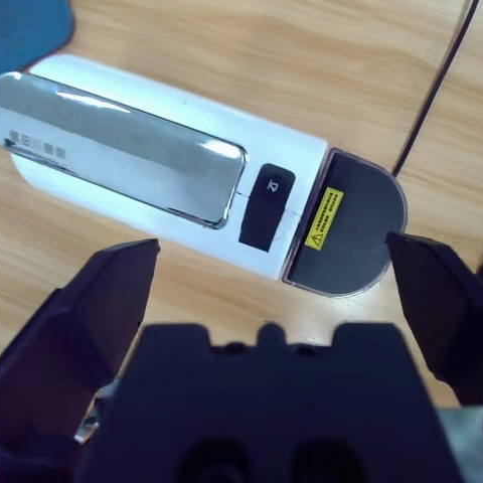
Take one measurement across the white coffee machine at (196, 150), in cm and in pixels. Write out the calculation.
True size ≈ 9.1 cm
Opposite edges: (166, 238), (214, 101)
Size in pixels = √((214 - 166)² + (238 - 101)²) = 145 px
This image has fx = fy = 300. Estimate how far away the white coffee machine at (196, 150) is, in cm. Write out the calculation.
Depth = focal length × true size / size in pixels = 300 × 9.1 / 145 = 18.8 cm
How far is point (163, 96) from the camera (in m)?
0.182
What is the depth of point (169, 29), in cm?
36.9
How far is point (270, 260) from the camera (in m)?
0.179
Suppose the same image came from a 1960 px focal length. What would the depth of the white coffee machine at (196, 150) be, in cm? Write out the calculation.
Depth = focal length × true size / size in pixels = 1960 × 9.1 / 145 = 123.0 cm
